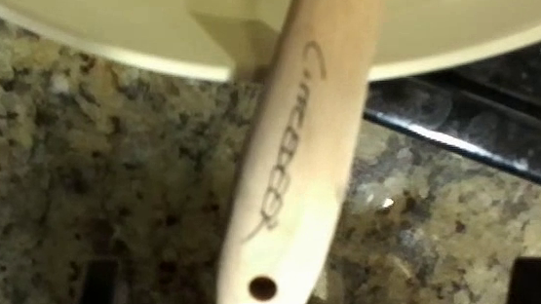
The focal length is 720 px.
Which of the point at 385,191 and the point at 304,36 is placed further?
the point at 385,191

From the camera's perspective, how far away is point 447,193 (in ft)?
0.973

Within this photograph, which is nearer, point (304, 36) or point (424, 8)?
point (304, 36)

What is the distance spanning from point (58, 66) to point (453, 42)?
0.568 ft

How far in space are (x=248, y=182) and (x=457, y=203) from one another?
17.3 cm

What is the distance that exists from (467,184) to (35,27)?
0.640ft

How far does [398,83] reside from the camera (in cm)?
22.1

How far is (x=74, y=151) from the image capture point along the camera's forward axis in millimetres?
292

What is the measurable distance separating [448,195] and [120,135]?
0.442ft

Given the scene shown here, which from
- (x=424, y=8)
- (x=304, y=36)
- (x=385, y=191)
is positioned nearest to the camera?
(x=304, y=36)

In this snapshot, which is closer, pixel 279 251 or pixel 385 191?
pixel 279 251

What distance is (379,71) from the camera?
0.515 ft

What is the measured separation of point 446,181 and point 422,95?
0.270ft

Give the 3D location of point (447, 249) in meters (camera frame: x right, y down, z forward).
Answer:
(0.073, 0.041, 0.304)

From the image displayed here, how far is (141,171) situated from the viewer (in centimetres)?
29.5

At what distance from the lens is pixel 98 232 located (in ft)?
0.997

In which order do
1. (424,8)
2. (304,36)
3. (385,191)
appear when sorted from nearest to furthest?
(304,36) < (424,8) < (385,191)

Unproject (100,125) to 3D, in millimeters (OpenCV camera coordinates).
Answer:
(-70, -11, 289)

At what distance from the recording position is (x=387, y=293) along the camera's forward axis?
1.021 feet

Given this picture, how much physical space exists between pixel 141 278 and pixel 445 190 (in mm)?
134

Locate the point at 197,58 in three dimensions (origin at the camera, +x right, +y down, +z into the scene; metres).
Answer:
(-0.016, -0.020, 0.160)

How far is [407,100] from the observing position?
0.223 m

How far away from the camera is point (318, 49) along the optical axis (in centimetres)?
14.0
